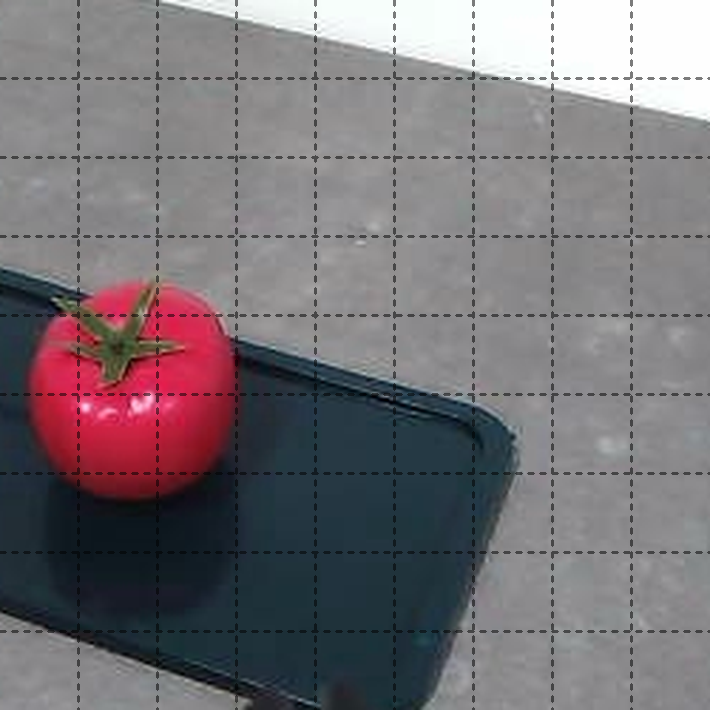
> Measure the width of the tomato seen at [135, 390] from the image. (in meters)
0.075 m
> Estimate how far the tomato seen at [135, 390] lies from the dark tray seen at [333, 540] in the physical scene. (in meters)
0.096 m
